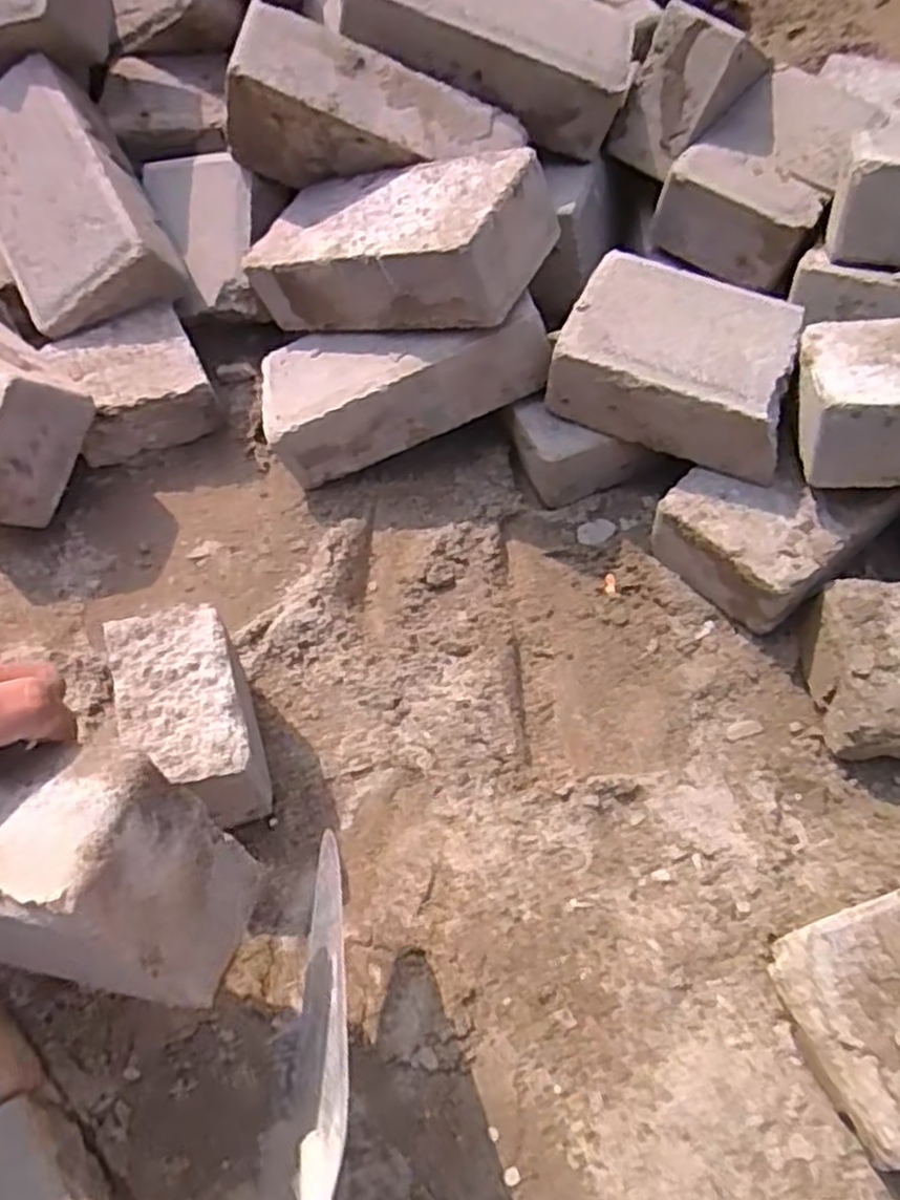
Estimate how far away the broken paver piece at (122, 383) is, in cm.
64.0
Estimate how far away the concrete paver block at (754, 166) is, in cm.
65.3
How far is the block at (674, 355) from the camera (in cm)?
56.6
